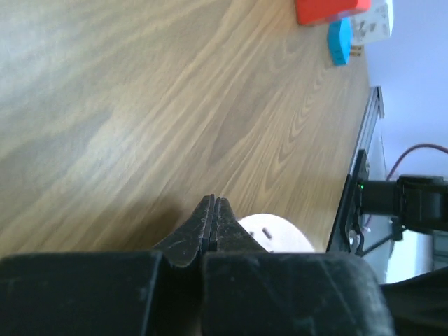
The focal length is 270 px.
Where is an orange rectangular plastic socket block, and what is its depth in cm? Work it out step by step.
Pixel: (313, 12)
Opposite edges: (297, 12), (361, 12)
Apparent size = 361 - 297 = 64 px
True size ≈ 6.6 cm
Depth = focal length * true size / apparent size = 270 * 6.6 / 64 = 27.8 cm
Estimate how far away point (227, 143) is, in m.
0.189
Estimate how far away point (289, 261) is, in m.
0.033
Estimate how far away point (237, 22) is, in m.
0.197
